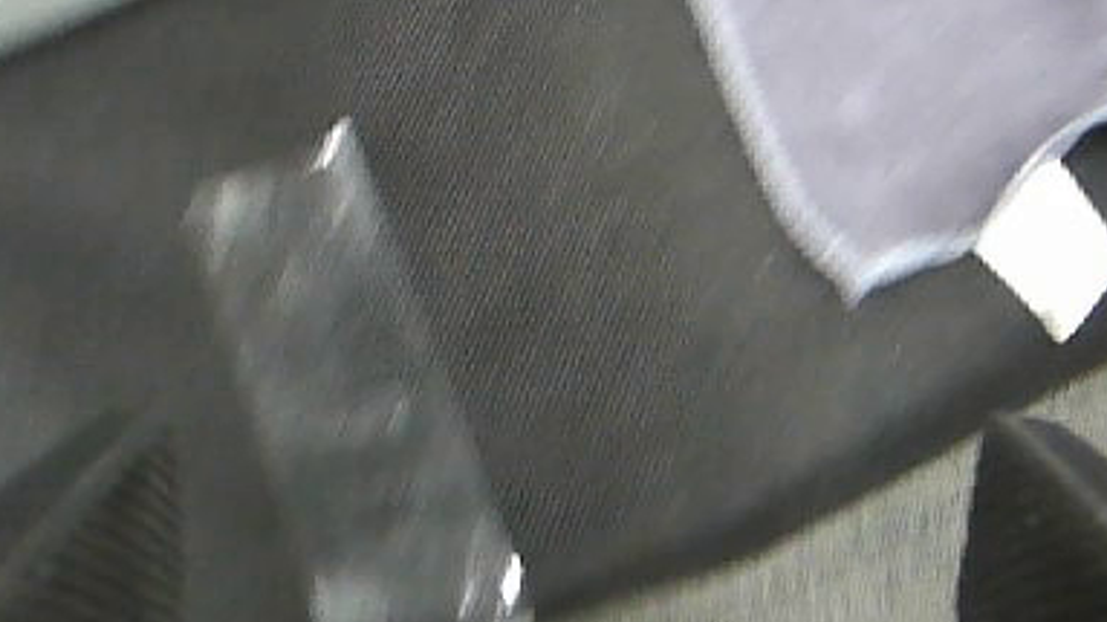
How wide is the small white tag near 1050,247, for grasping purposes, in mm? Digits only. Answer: 35
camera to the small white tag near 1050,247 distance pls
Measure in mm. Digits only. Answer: 374
